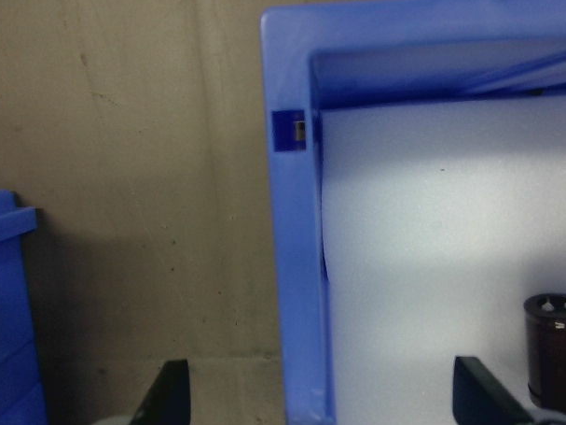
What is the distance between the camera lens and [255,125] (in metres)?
0.243

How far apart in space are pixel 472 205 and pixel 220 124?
0.142 m

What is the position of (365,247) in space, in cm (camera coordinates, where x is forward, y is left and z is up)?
(22.2, -4.2, -1.8)

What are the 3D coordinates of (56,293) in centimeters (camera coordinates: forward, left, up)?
(27.2, 14.2, -5.1)

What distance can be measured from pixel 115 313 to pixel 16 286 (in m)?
0.060

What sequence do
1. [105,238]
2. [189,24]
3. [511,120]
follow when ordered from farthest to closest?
1. [105,238]
2. [189,24]
3. [511,120]

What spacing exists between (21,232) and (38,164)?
0.134 feet

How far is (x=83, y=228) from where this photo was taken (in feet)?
0.863

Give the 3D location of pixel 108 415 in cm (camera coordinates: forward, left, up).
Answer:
(28.6, 11.5, -13.4)

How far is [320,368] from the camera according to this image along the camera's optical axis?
0.434 ft

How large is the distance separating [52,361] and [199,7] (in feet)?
0.779

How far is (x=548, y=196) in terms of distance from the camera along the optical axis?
0.706ft

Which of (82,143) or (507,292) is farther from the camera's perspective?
(82,143)

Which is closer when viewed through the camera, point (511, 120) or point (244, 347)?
point (511, 120)

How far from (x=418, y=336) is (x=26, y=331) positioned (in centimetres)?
23.6

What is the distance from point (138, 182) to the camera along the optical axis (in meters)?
0.255

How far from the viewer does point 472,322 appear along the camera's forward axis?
22.9 centimetres

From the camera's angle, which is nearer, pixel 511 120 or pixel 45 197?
pixel 511 120

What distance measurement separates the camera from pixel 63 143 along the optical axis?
0.835 feet

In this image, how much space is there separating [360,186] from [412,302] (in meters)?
0.068

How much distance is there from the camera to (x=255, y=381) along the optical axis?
0.894 feet

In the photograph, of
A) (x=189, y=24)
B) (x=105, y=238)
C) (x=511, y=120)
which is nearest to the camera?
(x=511, y=120)

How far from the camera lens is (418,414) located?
0.781ft
